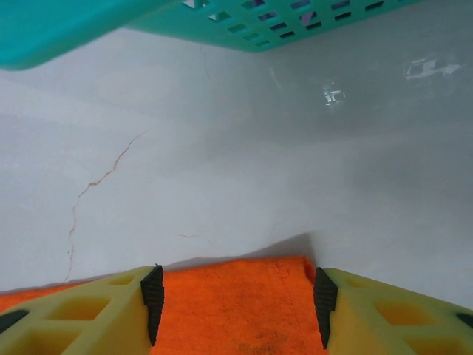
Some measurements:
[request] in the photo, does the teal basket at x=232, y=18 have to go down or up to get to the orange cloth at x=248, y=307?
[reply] down
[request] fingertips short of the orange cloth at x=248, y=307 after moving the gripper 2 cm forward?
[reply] Yes
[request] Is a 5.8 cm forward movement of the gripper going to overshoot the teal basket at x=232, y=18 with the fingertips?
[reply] Yes
